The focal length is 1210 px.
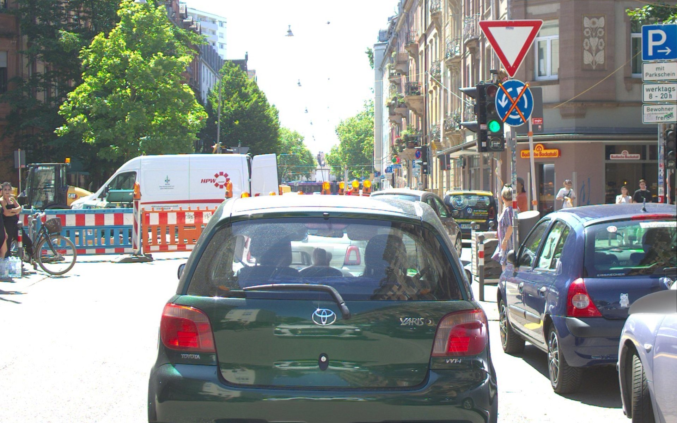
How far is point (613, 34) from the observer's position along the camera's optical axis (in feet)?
131

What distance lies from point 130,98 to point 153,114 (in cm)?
119

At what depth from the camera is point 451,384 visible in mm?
5246

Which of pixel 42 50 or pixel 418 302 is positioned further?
pixel 42 50

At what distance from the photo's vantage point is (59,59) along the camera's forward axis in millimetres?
50523

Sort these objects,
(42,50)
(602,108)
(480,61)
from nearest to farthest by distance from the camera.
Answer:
(602,108), (42,50), (480,61)

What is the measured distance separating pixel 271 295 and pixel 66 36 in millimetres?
49069

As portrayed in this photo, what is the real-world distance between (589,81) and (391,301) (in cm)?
3567

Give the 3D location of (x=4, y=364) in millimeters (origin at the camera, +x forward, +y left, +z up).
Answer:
(10868, 2989, -1408)

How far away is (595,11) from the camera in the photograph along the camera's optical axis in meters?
39.8

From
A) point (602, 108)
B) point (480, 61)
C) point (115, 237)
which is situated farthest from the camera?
point (480, 61)

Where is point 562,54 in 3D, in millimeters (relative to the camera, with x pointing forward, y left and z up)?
(41210, -7737, 5161)

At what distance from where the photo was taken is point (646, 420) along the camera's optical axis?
6.82 metres

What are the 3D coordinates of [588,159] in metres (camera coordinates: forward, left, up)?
(39.85, -8.32, 1.55)

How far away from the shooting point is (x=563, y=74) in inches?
1616

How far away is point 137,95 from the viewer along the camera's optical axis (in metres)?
47.9

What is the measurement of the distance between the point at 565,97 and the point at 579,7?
2985 mm

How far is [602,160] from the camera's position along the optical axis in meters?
39.9

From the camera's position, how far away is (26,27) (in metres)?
52.2

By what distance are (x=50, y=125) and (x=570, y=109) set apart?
2130cm

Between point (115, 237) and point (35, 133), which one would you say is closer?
point (115, 237)

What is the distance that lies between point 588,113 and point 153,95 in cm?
1759
